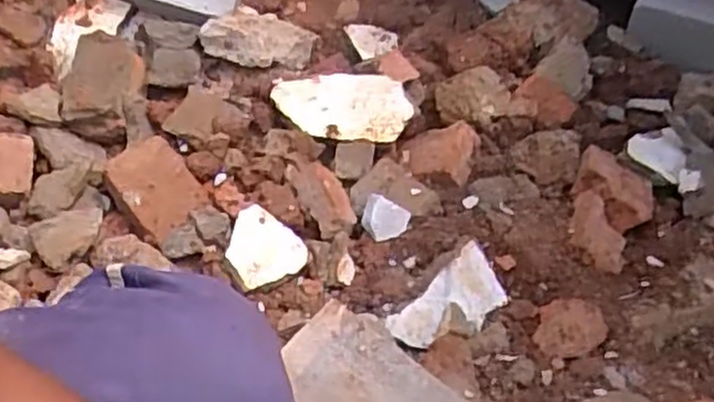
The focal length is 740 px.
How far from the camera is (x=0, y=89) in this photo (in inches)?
35.51

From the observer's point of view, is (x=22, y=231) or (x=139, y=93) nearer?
(x=22, y=231)

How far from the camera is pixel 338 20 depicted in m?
1.040

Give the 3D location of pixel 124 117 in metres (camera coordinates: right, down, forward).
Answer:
(-0.281, -0.102, 0.880)

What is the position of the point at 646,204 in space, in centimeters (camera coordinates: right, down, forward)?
(32.4, 0.6, 88.7)

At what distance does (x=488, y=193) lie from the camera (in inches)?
34.83

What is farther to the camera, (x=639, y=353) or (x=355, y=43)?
(x=355, y=43)

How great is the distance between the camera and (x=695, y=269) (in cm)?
85.9

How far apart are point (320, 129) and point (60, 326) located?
1.870 ft

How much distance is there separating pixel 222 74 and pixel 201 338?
64.5 cm

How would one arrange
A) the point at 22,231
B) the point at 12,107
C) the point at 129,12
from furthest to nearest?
the point at 129,12, the point at 12,107, the point at 22,231

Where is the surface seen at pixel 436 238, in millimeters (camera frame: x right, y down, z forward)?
(86, 42, 838)

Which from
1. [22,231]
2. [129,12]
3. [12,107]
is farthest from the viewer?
[129,12]

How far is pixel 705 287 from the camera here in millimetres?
842

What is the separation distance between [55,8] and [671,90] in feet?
2.682

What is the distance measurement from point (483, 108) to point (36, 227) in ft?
1.794

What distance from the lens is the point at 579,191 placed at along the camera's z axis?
0.894 m

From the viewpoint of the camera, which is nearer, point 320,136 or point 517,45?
point 320,136

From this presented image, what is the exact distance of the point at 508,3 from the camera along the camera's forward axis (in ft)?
3.643

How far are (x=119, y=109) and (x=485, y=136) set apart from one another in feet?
1.454

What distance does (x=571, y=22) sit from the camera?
3.358ft

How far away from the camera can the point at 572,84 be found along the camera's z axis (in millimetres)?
1000

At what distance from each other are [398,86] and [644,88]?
12.44 inches
